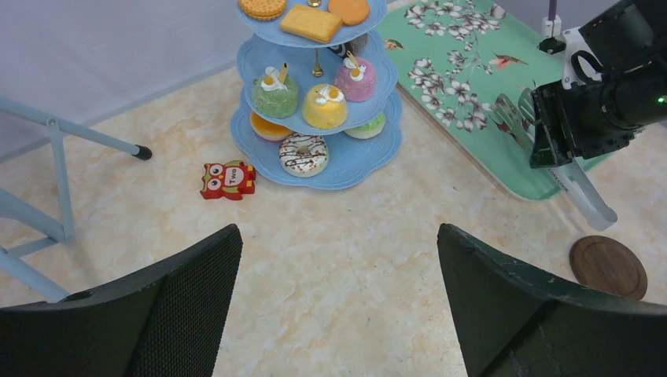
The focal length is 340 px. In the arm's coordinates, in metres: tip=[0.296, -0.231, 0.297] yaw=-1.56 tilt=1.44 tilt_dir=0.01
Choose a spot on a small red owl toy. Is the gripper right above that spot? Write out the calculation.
Small red owl toy: pixel (228, 180)
Going straight down, the gripper lands at: (334, 337)
Offset right in the image ≈ -0.146 m
Offset up in the image ≈ 0.194 m
Image right, in the arm's axes = (cos(yaw), sin(yaw)) = (cos(-1.56), sin(-1.56)) = (0.011, -1.000)
Image up, in the arm's axes = (-sin(yaw), cos(yaw)) = (1.000, 0.011)
Move = offset right · image right + offset up · image up = -0.146 · (0.011, -1.000) + 0.194 · (1.000, 0.011) = (0.192, 0.148) m
New position = tip + move = (0.296, -0.231) + (0.192, 0.148) = (0.488, -0.083) m
Distance to move = √(0.192² + 0.148²) = 0.242 m
Lined up (within 0.02 m)? 0.242 ≥ 0.02, so no
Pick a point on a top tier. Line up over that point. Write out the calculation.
Top tier: pixel (267, 31)
Going straight down, the gripper lands at: (334, 337)
Offset right in the image ≈ -0.070 m
Offset up in the image ≈ 0.247 m
Image right, in the arm's axes = (cos(yaw), sin(yaw)) = (cos(-1.56), sin(-1.56)) = (0.011, -1.000)
Image up, in the arm's axes = (-sin(yaw), cos(yaw)) = (1.000, 0.011)
Move = offset right · image right + offset up · image up = -0.070 · (0.011, -1.000) + 0.247 · (1.000, 0.011) = (0.246, 0.073) m
New position = tip + move = (0.296, -0.231) + (0.246, 0.073) = (0.542, -0.158) m
Distance to move = √(0.246² + 0.073²) = 0.257 m
Lined up already (within 0.02 m)? 0.257 ≥ 0.02, so no
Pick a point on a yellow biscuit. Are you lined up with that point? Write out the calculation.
Yellow biscuit: pixel (309, 23)
Going straight down, the gripper lands at: (334, 337)
Offset right in the image ≈ -0.028 m
Offset up in the image ≈ 0.248 m
Image right, in the arm's axes = (cos(yaw), sin(yaw)) = (cos(-1.56), sin(-1.56)) = (0.011, -1.000)
Image up, in the arm's axes = (-sin(yaw), cos(yaw)) = (1.000, 0.011)
Move = offset right · image right + offset up · image up = -0.028 · (0.011, -1.000) + 0.248 · (1.000, 0.011) = (0.248, 0.031) m
New position = tip + move = (0.296, -0.231) + (0.248, 0.031) = (0.544, -0.200) m
Distance to move = √(0.248² + 0.031²) = 0.250 m
Lined up (within 0.02 m)? 0.250 ≥ 0.02, so no
